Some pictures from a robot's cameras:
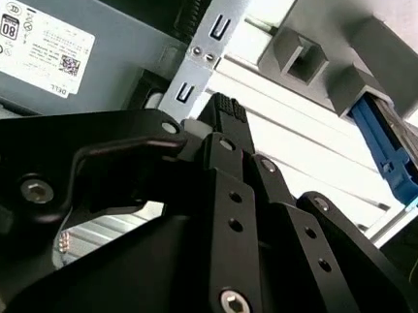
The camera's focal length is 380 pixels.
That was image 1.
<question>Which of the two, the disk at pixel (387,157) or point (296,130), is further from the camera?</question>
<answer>Point (296,130) is the farther one.</answer>
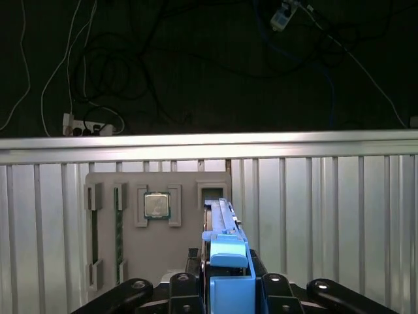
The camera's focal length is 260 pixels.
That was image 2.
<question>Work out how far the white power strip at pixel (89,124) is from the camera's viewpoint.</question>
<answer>Estimated at 1163mm.</answer>
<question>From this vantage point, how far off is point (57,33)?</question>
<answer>The camera is 1204mm from point (57,33).</answer>
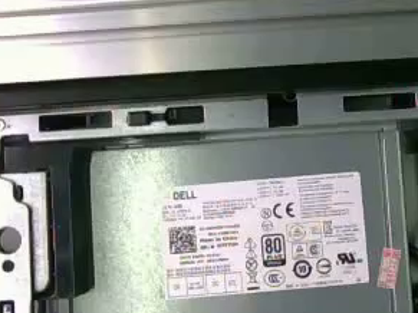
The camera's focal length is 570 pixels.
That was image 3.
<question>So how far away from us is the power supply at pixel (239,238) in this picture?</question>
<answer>Maybe 216mm.</answer>
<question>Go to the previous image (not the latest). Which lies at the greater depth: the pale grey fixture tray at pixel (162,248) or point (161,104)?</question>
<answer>Point (161,104) lies farther out.</answer>
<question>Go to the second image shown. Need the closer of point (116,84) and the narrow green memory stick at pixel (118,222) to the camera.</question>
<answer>It looks like the narrow green memory stick at pixel (118,222) is nearer.</answer>
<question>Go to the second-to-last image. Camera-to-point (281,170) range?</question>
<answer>It's 384mm away.</answer>
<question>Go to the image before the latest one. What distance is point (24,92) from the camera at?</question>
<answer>About 1203mm.</answer>
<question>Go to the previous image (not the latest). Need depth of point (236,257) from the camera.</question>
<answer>It's about 124mm away.</answer>
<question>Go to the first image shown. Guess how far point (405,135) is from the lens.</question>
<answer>Depth: 293mm.</answer>
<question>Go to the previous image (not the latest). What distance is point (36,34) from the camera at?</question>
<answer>Roughly 1205mm from the viewpoint.</answer>
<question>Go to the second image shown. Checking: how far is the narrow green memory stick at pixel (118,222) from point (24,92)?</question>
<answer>About 1199mm, straight-line.</answer>
